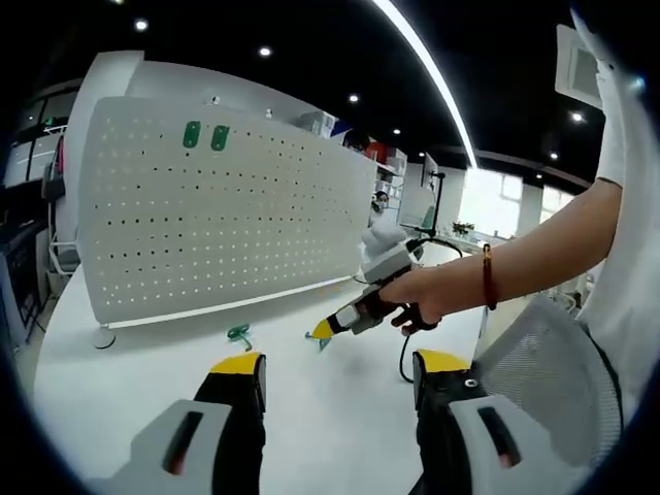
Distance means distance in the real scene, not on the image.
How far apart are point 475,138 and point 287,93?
148.09 inches

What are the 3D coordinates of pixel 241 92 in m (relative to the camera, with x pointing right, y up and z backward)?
(-1.245, 2.119, -2.105)

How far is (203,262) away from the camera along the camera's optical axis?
332mm

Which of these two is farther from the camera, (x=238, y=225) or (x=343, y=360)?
(x=238, y=225)

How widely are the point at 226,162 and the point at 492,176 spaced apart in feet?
20.168

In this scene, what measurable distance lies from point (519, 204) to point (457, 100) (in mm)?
3398

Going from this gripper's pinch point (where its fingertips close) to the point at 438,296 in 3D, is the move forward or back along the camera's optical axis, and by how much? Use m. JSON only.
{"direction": "forward", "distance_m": 0.086}

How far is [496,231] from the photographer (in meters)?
4.434

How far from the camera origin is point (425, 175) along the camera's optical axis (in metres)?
1.938

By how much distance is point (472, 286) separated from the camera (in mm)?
184

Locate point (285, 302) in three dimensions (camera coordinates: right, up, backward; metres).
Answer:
(-0.113, -0.111, -0.466)

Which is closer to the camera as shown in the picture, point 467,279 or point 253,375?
point 253,375

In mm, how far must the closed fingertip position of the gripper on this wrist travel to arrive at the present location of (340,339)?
263

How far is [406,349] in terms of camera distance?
0.356 m

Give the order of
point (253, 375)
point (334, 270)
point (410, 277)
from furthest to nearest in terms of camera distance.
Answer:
point (334, 270)
point (410, 277)
point (253, 375)

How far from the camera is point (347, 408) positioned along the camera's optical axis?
0.218m

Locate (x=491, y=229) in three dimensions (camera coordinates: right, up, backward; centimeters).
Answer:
(395.1, 59.0, -450.6)

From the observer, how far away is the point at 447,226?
3.739 m

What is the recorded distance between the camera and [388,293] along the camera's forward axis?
0.258m

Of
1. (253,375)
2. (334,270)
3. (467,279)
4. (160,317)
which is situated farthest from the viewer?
(334,270)

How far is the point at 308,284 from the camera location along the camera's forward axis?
0.555 m

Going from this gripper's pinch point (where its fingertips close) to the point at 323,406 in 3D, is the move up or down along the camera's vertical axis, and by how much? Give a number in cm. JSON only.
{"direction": "down", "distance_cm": 13.7}

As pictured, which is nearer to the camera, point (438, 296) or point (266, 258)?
point (438, 296)

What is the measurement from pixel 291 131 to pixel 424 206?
5169 mm

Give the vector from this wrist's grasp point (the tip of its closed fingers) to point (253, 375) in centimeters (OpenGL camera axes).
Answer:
(-3.4, -0.4, 4.4)

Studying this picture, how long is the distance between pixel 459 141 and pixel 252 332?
5.252 metres

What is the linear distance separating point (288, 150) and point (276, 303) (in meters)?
0.323
